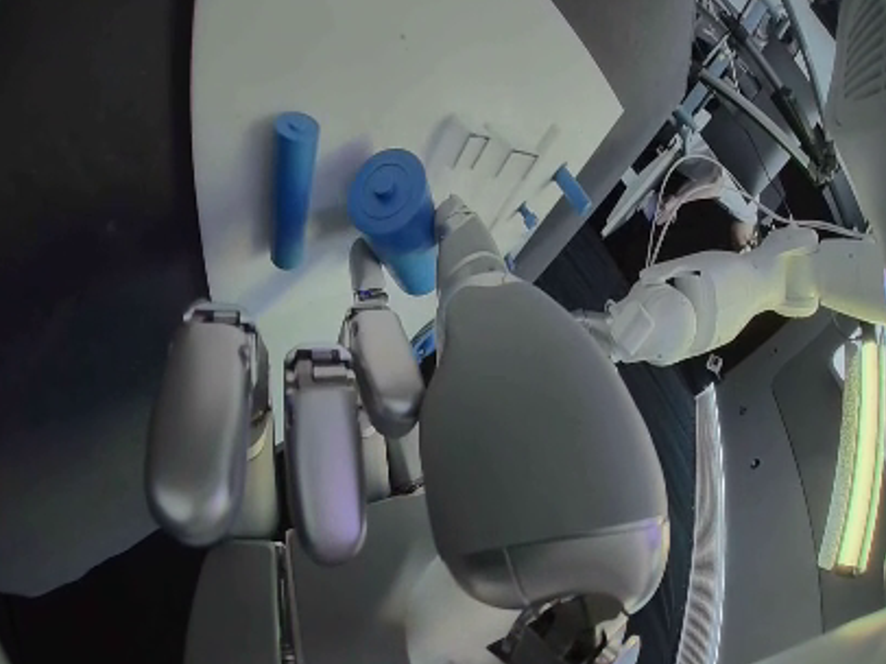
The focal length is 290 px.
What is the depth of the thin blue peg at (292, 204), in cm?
9.0
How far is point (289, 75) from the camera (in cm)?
7.0
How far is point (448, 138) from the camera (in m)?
0.134
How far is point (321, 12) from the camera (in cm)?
6.3
